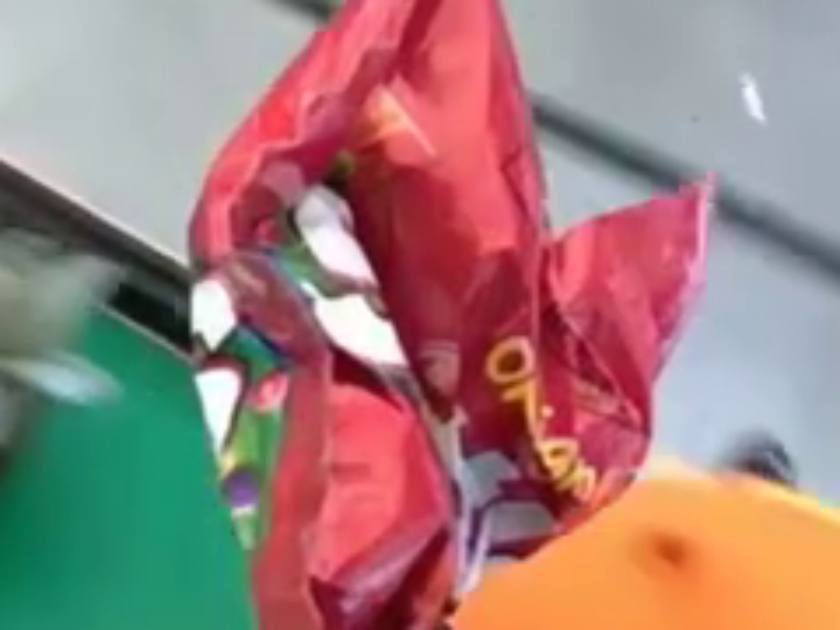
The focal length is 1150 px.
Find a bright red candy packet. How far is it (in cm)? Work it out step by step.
Location: (449, 453)
Edge pixels: (209, 281), (649, 423)
Size in the image = √((649 - 209)² + (423 - 281)²) = 462 px
Actual size ≈ 3.9 cm
Depth = focal length · actual size / size in the image = 1150 · 3.9 / 462 = 9.7 cm
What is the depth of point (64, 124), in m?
1.627
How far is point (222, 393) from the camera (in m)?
0.086
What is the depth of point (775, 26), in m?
2.004
